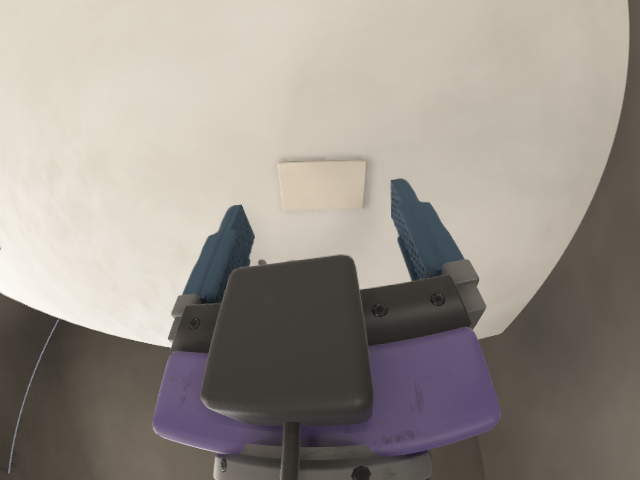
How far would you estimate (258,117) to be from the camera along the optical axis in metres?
0.161

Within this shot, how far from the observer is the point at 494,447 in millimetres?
929

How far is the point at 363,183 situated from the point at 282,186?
66mm

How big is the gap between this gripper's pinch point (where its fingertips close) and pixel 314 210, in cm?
5.8

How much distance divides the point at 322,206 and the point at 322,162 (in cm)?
4.0

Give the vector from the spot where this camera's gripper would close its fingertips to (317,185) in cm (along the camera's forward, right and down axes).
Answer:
(3.8, -0.1, -2.4)

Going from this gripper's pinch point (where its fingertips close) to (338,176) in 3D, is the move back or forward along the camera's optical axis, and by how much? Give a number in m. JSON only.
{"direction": "forward", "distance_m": 0.034}

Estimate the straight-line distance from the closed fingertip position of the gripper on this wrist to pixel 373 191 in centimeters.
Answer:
6.9

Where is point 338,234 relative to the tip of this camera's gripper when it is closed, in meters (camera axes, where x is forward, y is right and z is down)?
(0.075, 0.019, 0.015)

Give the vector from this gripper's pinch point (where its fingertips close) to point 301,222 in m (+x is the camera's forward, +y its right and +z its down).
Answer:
(0.065, -0.015, 0.004)

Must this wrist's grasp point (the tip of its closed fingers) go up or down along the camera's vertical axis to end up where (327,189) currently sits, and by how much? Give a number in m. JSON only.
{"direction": "up", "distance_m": 0.021}

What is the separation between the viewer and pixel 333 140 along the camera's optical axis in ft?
0.572

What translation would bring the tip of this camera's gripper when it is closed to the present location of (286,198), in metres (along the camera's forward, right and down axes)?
(0.046, -0.027, -0.015)

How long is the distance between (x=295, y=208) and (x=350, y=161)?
0.203ft

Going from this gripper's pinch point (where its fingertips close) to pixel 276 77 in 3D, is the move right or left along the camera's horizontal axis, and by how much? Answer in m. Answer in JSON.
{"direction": "left", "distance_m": 0.029}

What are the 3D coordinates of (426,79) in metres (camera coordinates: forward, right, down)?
(0.141, 0.077, -0.116)

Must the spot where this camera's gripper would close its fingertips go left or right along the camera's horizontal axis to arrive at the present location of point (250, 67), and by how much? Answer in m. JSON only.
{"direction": "left", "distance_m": 0.046}

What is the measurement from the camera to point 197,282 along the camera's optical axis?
4.03 inches

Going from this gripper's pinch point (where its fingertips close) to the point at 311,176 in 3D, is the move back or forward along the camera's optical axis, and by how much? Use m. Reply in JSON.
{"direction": "forward", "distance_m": 0.033}

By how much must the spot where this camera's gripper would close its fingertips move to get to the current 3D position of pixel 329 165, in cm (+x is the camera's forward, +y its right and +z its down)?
(2.7, 0.9, -3.8)
